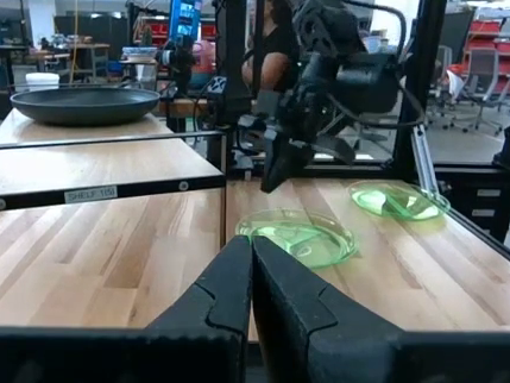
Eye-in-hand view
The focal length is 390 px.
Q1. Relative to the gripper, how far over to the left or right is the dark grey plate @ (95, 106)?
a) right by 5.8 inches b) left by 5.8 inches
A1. b)

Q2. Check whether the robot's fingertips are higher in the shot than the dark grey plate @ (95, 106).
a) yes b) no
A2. b)

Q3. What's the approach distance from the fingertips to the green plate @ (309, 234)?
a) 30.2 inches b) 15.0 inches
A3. b)

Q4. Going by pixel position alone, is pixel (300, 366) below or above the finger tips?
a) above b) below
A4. b)

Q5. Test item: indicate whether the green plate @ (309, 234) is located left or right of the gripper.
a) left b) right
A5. b)

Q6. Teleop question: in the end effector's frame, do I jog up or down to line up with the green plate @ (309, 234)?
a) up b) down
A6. b)

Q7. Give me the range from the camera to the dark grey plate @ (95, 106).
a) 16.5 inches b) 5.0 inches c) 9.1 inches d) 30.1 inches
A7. a)

